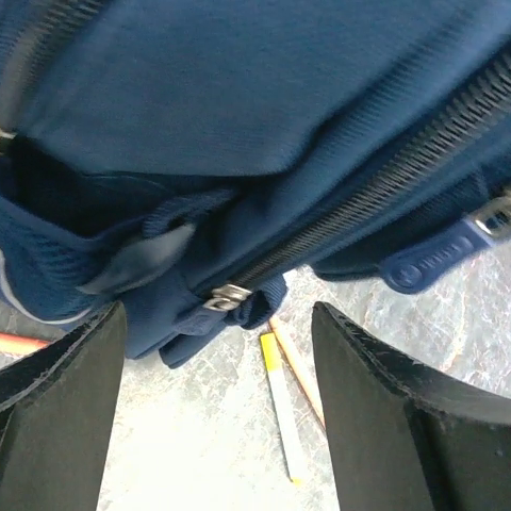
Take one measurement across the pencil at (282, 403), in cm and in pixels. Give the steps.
Real size ≈ 12.1 cm
Edge pixels: (266, 334), (300, 482)
Size in pixels = √((300 − 266)² + (482 − 334)²) = 152 px
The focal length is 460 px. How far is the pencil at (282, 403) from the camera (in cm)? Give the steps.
Distance from the camera = focal length × real size / size in pixels = 460 × 12.1 / 152 = 36.6 cm
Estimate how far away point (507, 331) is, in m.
0.561
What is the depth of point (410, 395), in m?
0.076
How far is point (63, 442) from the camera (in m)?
0.090
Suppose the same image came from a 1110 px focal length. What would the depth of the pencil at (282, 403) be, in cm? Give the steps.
Distance from the camera = focal length × real size / size in pixels = 1110 × 12.1 / 152 = 88.4 cm
